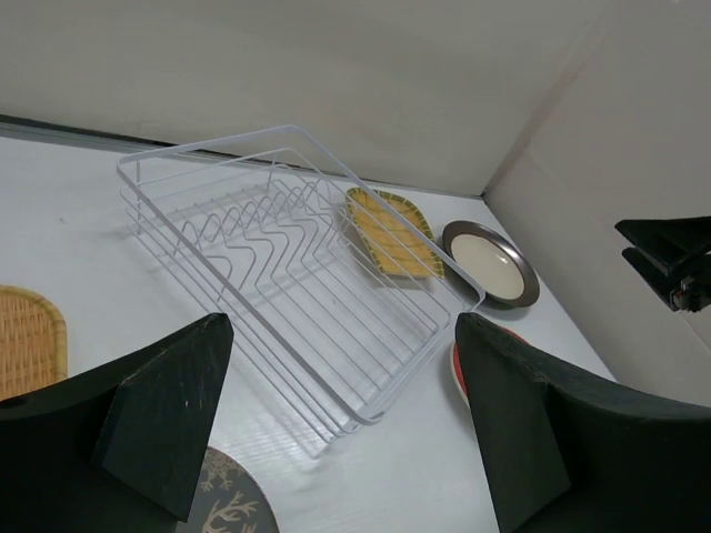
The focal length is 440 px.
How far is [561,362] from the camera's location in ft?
0.318

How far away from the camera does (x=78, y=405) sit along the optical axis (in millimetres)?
72

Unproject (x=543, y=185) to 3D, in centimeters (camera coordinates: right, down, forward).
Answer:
(42.0, -19.7, 98.3)

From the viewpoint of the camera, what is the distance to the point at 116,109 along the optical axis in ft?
2.059

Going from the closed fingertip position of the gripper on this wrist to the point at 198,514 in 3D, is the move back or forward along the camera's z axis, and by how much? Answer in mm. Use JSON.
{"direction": "forward", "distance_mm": 220}

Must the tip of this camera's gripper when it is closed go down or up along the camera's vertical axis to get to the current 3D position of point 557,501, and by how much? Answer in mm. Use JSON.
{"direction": "down", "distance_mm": 24}

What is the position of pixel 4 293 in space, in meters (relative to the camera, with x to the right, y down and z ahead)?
(-0.345, 0.021, 0.419)

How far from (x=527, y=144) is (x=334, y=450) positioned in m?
0.844

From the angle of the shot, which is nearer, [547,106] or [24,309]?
[24,309]

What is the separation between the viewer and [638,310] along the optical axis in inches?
32.11

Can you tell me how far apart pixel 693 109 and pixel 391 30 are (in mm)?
528

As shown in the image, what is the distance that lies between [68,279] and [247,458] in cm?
27.7

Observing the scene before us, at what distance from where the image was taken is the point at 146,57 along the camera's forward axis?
1.932 ft

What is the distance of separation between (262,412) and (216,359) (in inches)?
14.25

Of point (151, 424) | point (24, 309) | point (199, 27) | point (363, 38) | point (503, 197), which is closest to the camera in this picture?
point (151, 424)

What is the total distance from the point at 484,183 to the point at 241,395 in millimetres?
835

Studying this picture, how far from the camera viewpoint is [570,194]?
36.51 inches

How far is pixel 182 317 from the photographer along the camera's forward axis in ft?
1.654

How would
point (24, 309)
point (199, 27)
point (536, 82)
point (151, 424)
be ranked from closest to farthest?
point (151, 424) → point (24, 309) → point (199, 27) → point (536, 82)

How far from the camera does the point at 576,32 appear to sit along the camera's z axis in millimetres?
827

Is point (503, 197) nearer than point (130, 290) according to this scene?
No

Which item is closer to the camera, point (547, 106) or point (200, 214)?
point (200, 214)

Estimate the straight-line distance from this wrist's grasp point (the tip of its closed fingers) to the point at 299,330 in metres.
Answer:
0.426

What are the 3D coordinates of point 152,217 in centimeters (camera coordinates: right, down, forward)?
(-27.8, -7.5, 58.4)

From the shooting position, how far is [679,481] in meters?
0.051

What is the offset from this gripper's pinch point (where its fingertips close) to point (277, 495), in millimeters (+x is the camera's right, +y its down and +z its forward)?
(-73, 201, 270)

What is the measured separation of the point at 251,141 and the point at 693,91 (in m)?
0.755
